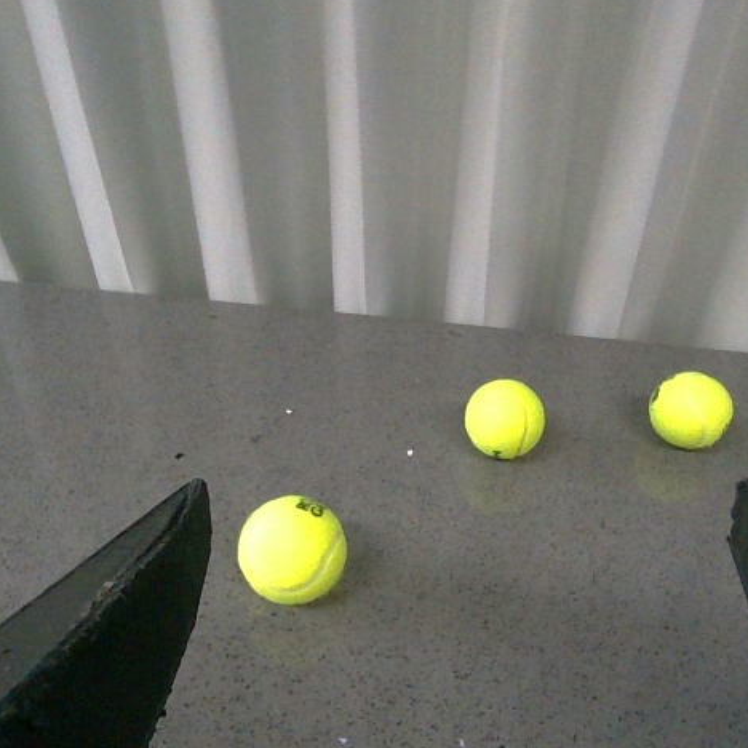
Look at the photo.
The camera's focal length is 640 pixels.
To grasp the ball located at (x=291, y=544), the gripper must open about 2.5 in.
